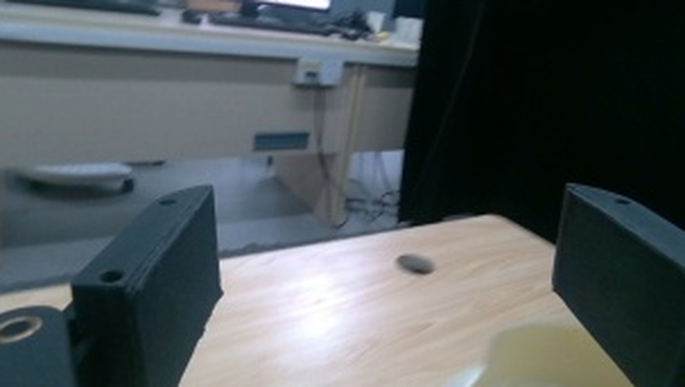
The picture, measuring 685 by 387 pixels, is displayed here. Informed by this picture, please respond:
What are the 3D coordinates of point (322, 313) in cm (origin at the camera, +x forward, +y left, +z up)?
(50.7, 2.1, -12.3)

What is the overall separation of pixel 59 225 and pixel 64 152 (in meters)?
0.400

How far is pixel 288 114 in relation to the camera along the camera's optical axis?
1.670 metres

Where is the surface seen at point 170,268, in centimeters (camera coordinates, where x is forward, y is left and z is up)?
(7.5, 2.7, -1.1)

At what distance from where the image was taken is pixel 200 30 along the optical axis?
1.426 metres

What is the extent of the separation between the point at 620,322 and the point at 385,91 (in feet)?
5.860

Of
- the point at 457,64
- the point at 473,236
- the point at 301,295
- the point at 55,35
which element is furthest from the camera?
the point at 457,64

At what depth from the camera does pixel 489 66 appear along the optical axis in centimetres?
156.7

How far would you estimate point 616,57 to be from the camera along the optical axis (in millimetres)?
1316

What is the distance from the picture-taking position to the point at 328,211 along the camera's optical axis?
6.340 feet

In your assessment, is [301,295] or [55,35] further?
[55,35]

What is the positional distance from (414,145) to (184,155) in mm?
754

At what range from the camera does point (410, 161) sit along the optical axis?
1685 millimetres

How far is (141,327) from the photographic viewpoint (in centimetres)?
6.7

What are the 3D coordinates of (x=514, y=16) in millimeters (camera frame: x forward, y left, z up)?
(1530, -537, 552)

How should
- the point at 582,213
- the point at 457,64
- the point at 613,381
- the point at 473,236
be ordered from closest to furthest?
the point at 582,213
the point at 613,381
the point at 473,236
the point at 457,64

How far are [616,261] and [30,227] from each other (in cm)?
187.8

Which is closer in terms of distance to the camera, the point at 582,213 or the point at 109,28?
the point at 582,213

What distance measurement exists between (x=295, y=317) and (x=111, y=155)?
116.0 cm

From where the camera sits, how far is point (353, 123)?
180.0 centimetres

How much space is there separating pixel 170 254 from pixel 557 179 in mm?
1587

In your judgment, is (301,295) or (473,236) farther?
(473,236)

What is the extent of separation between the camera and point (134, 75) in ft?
4.504
